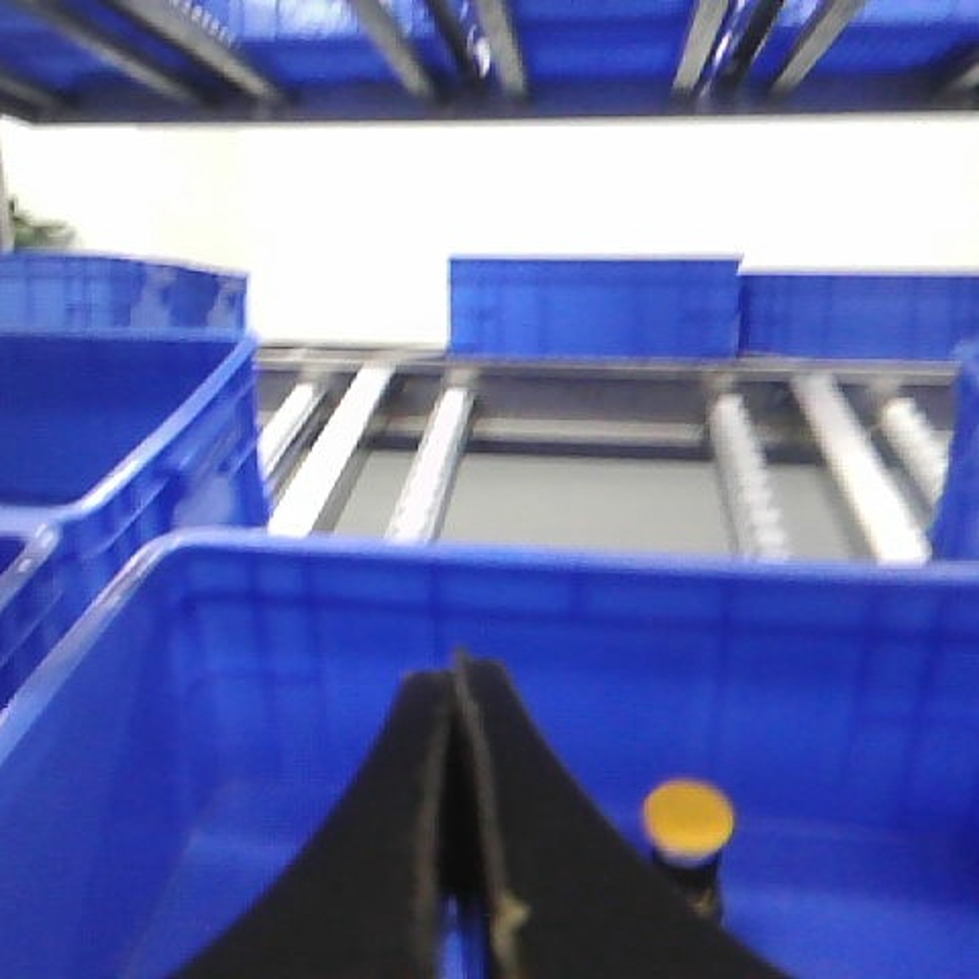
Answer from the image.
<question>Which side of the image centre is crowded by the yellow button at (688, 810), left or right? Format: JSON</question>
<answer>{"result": "right"}</answer>
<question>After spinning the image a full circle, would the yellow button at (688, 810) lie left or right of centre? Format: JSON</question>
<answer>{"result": "right"}</answer>
